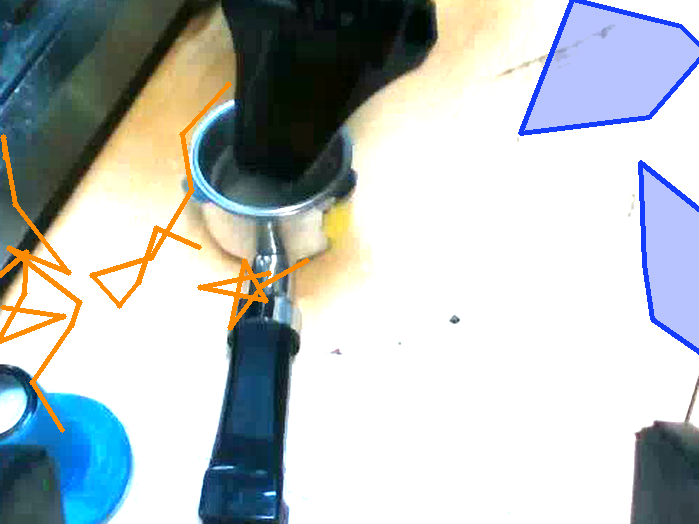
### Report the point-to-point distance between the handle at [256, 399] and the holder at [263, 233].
approx. 0.059 meters

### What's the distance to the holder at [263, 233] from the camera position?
approx. 0.306 meters

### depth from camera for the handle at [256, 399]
approx. 0.284 meters

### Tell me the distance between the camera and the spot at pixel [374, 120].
approx. 0.374 meters

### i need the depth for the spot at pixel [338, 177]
approx. 0.306 meters

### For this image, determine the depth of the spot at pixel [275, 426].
approx. 0.281 meters

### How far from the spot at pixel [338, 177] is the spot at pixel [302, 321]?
approx. 0.058 meters

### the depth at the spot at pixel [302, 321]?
approx. 0.327 meters

